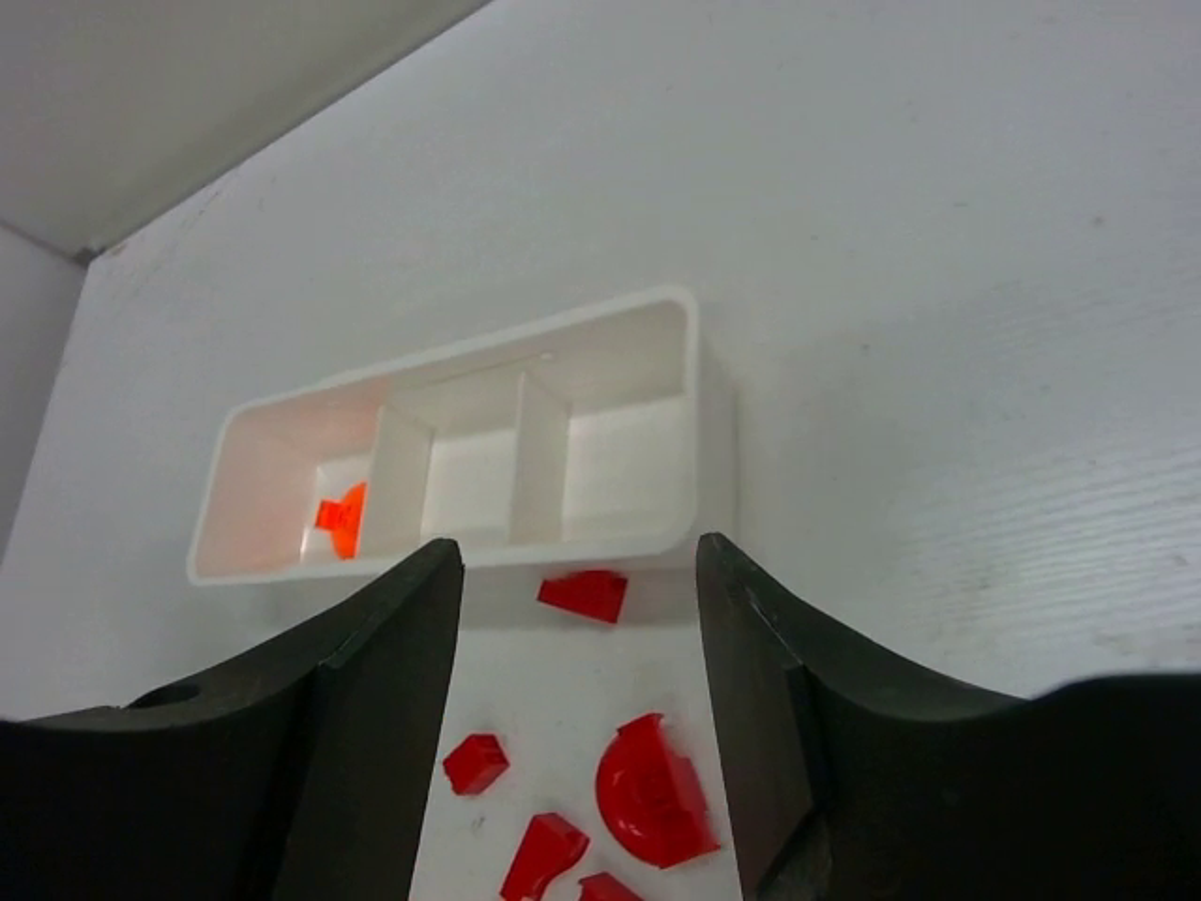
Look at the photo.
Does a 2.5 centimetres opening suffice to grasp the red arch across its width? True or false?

False

